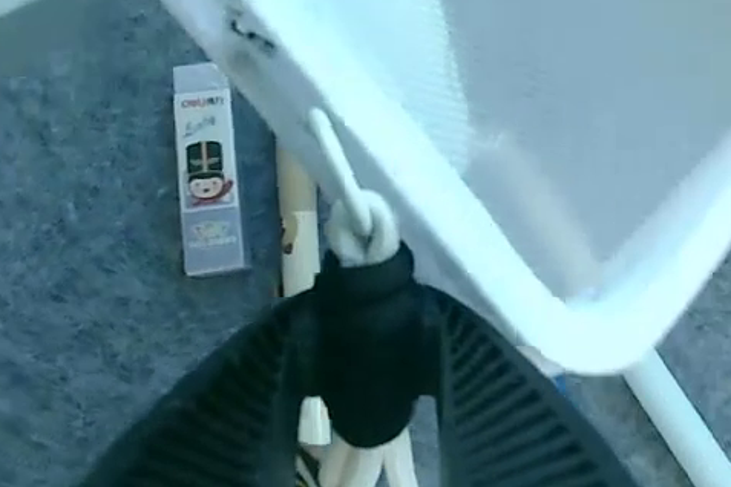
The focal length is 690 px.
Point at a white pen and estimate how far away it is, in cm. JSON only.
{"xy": [687, 438], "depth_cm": 19.4}
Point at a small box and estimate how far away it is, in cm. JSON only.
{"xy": [209, 190], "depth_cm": 19.7}
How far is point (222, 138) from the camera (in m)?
0.20
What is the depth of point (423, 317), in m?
0.11
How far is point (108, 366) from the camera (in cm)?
19.0
